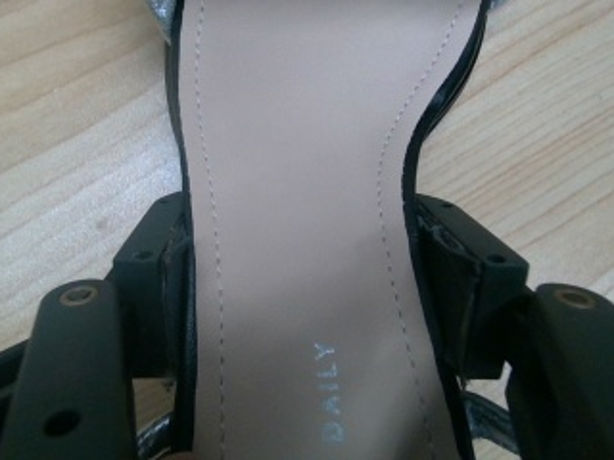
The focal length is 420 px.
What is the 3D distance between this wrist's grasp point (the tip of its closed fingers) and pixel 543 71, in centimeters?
9.1

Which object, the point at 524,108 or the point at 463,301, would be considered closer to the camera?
the point at 463,301

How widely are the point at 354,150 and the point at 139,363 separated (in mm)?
62

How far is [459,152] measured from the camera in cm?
12.7

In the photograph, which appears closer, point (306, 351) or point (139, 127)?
point (306, 351)

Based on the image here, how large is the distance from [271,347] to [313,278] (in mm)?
16

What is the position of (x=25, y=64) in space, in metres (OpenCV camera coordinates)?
(-0.077, -0.046, 0.108)

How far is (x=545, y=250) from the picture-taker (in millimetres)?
129

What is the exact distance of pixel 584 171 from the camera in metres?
0.13

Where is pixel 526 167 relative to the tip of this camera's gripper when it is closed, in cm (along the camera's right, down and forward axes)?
(6.5, -2.1, 1.8)

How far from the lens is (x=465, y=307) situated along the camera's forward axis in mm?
78

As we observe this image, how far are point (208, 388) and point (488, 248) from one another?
0.190 ft

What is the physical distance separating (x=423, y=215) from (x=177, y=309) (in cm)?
5.6

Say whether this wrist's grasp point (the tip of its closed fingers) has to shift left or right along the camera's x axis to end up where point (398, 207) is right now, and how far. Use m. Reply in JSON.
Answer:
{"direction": "right", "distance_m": 0.018}

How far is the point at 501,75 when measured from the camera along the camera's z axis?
0.13m

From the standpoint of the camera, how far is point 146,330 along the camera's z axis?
0.07 meters

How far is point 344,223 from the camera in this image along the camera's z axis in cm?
8.8

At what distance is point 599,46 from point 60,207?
0.557 ft

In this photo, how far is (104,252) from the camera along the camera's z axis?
0.353 feet

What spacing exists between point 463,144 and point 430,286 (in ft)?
0.19

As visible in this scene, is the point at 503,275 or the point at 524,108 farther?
the point at 524,108

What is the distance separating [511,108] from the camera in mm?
131

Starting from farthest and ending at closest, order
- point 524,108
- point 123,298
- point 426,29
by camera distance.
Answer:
point 524,108 → point 426,29 → point 123,298

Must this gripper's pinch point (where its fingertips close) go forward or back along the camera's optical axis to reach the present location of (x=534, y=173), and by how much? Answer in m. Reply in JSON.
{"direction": "forward", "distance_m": 0.019}

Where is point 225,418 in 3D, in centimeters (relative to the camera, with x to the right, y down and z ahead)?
(-1.5, 3.4, 7.5)

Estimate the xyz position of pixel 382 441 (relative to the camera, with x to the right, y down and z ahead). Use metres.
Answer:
(0.013, 0.038, 0.075)

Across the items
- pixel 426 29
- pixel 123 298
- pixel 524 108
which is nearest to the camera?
pixel 123 298
